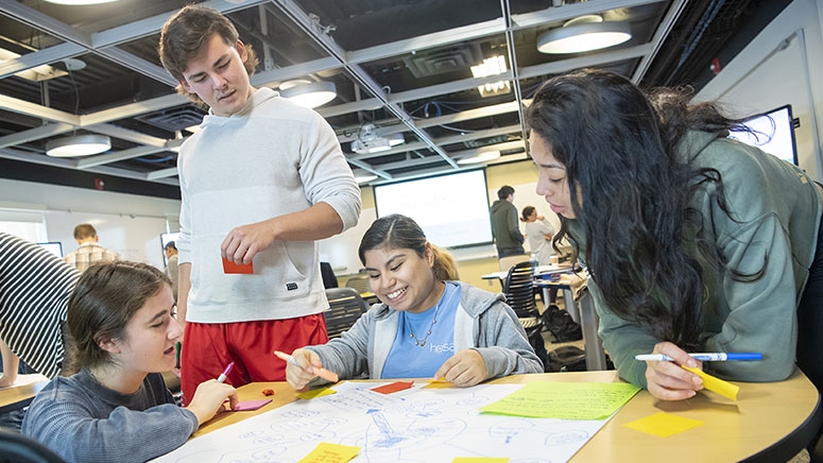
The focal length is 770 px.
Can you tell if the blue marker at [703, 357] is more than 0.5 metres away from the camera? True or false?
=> true
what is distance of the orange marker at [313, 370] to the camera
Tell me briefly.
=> Approximately 1.20 metres.
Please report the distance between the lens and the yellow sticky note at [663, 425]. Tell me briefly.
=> Close to 0.86 metres.
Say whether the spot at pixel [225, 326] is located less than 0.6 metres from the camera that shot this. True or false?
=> false
